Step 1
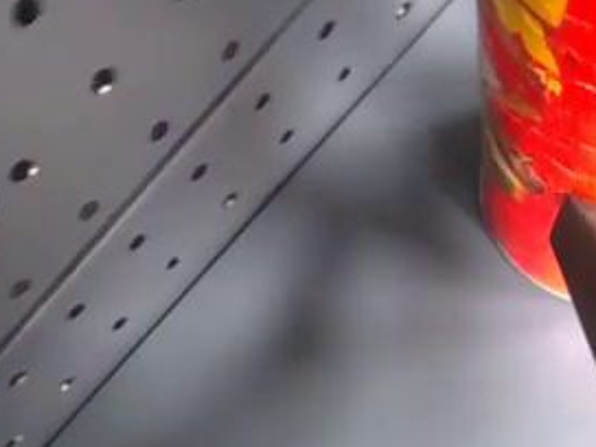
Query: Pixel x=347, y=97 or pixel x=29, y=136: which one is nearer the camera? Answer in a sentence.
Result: That's pixel x=29, y=136.
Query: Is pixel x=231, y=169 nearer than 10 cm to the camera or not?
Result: No
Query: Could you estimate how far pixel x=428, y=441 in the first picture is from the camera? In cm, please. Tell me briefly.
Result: Around 19.2 cm.
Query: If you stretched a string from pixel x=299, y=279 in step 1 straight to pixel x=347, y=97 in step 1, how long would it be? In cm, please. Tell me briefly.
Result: Approximately 5.5 cm.
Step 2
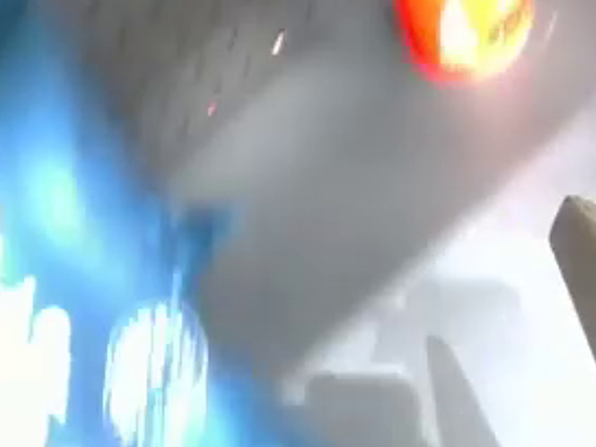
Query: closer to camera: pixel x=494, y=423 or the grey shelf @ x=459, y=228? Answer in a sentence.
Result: Pixel x=494, y=423 sits closer.
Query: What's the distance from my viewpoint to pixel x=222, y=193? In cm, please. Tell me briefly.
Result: Roughly 41.1 cm.
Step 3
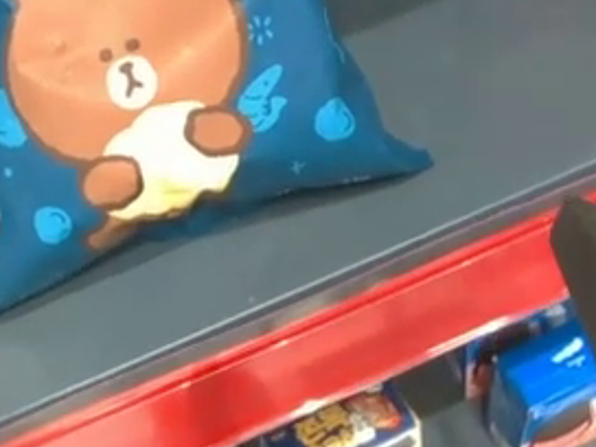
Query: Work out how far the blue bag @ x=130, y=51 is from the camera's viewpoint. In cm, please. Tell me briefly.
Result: Estimated at 25.0 cm.
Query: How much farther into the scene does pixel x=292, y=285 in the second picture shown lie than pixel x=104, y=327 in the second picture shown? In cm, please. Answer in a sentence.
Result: Depth difference is 15.5 cm.
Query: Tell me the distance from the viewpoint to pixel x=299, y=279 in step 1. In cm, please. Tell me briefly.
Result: About 21.4 cm.
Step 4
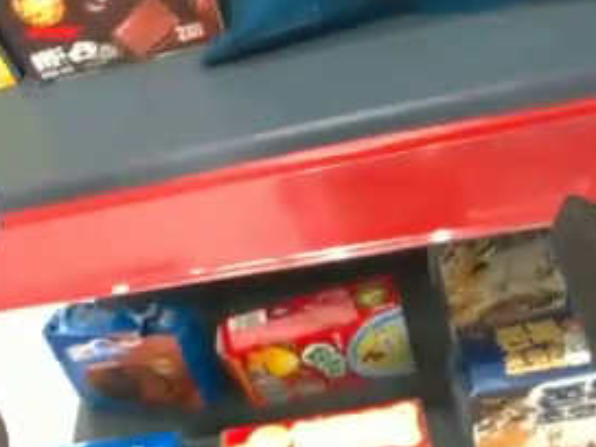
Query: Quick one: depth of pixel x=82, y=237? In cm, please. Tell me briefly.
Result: Roughly 27.6 cm.
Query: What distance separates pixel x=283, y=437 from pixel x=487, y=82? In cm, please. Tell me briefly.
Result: About 36.4 cm.
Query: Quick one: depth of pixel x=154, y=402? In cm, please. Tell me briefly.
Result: Around 67.5 cm.
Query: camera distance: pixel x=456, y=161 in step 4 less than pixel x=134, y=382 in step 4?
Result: Yes
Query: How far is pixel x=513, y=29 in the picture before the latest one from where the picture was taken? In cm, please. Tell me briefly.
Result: Depth: 36.4 cm.
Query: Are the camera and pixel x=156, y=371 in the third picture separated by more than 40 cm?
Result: No
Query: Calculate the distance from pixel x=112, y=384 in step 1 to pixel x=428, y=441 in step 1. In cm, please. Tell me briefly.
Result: roughly 9.6 cm
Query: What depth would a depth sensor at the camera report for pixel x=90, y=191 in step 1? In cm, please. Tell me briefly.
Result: About 16.0 cm from the camera.
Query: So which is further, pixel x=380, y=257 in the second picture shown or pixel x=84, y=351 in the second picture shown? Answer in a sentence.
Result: I think pixel x=380, y=257 in the second picture shown.
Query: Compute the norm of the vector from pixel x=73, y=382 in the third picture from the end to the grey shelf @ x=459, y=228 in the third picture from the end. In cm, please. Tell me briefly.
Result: About 20.9 cm.
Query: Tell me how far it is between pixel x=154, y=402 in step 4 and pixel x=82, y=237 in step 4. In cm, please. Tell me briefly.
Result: roughly 43.5 cm
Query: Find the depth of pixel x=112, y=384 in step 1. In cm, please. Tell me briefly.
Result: Close to 22.0 cm.
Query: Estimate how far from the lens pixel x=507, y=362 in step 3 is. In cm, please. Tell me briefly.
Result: Looks like 57.1 cm.
